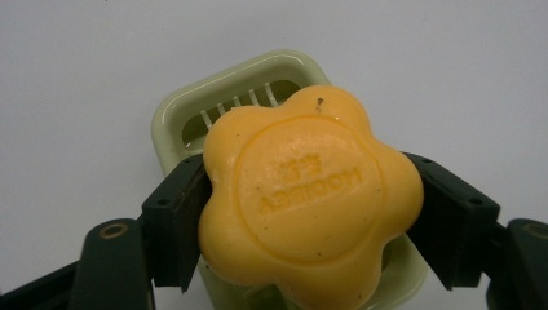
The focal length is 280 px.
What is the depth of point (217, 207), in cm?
6.9
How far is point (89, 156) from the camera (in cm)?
15.5
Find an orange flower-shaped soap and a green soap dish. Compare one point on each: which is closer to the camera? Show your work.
Orange flower-shaped soap: pixel (317, 196), depth ≈ 6.7 cm
Green soap dish: pixel (257, 83), depth ≈ 14.1 cm
Depths: 6.7 < 14.1
Closer to the camera: orange flower-shaped soap
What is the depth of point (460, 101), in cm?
16.2
